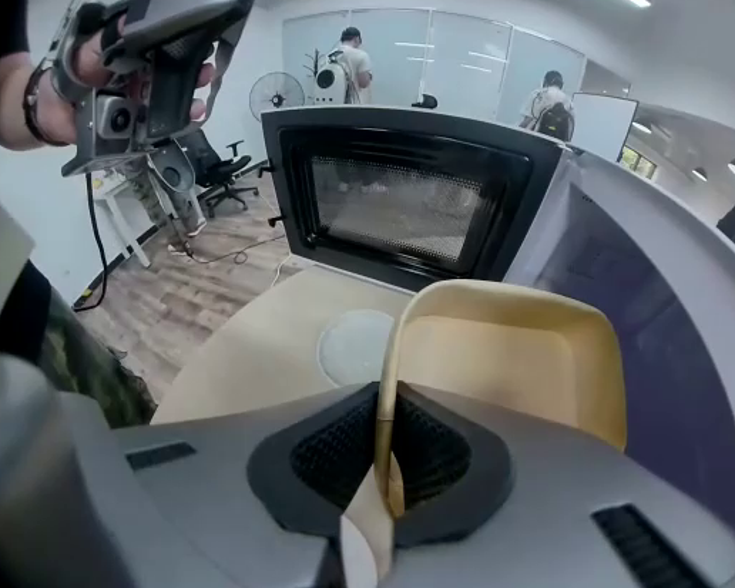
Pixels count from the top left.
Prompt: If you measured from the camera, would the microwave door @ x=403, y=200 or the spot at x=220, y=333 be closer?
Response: the microwave door @ x=403, y=200

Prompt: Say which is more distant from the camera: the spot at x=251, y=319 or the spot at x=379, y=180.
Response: the spot at x=251, y=319

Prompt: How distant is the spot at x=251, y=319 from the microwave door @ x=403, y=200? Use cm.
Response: 28.3 cm

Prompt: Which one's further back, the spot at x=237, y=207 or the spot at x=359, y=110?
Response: the spot at x=237, y=207

